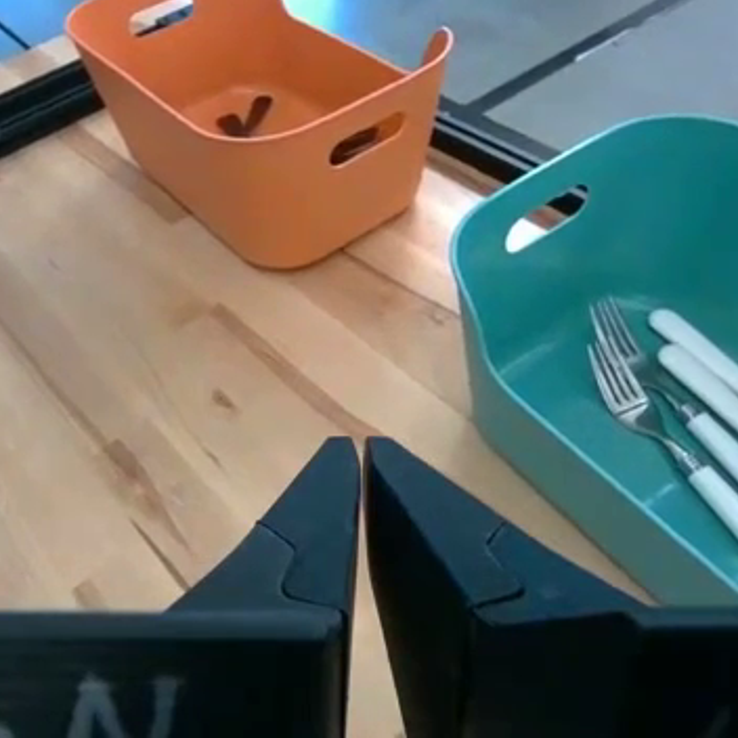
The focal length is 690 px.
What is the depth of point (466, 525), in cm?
7.5
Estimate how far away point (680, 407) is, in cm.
36.6
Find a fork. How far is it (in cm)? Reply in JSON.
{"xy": [634, 411], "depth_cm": 37.1}
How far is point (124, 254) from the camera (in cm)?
51.1
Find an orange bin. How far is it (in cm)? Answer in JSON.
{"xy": [290, 189], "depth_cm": 41.3}
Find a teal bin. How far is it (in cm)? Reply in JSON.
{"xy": [732, 231], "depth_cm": 36.5}
